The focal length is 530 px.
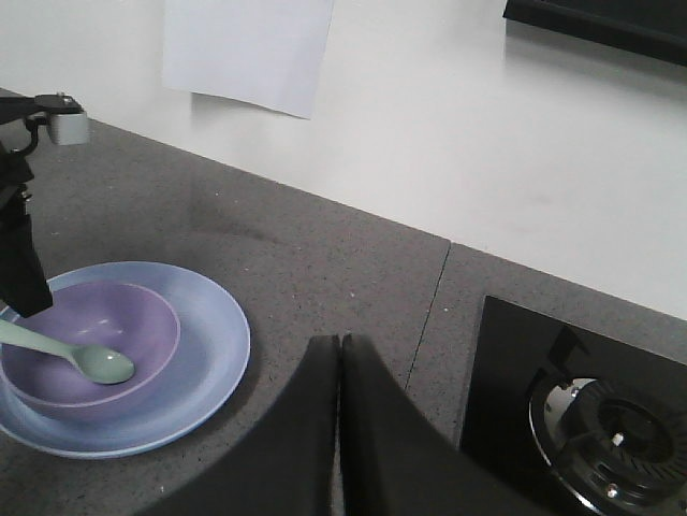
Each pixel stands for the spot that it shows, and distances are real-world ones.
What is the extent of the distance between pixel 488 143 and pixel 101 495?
528mm

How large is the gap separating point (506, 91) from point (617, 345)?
311 millimetres

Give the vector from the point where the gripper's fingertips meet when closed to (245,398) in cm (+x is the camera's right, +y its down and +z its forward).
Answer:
(-8.8, 10.8, 34.6)

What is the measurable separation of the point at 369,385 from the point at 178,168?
0.721 metres

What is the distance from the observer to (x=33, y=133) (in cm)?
35.9

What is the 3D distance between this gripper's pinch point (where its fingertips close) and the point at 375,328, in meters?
0.452

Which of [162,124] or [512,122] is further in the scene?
[162,124]

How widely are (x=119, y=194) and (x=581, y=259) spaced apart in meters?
0.593

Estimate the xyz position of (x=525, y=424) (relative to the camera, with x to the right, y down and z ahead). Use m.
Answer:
(0.164, 0.167, 0.488)

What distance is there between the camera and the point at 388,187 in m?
0.723

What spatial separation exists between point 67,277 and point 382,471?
20.39 inches

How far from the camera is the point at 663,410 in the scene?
0.486 metres

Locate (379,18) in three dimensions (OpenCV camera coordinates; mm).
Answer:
(40, -257, 622)

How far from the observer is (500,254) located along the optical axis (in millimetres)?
714

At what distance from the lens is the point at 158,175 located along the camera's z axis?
0.734 m

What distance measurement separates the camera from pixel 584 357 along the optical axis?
1.822ft

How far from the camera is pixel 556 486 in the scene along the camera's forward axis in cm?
43.9

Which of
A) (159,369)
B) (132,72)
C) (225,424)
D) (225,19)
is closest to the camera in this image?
(159,369)

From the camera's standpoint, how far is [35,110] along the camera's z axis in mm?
348

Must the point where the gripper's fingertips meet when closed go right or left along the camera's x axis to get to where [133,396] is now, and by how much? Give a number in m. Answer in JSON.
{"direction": "left", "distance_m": 0.154}

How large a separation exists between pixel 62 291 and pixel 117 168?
32.1 cm

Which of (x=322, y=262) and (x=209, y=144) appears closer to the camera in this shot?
(x=322, y=262)

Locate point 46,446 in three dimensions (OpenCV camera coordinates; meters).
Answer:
(-0.210, 0.146, 0.377)

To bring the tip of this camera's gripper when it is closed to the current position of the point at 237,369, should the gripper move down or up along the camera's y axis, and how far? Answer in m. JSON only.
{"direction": "down", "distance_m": 0.083}

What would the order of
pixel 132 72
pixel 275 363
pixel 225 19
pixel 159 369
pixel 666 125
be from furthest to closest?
pixel 132 72 → pixel 225 19 → pixel 666 125 → pixel 275 363 → pixel 159 369

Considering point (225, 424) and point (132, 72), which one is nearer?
point (225, 424)

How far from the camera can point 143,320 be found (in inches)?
18.71
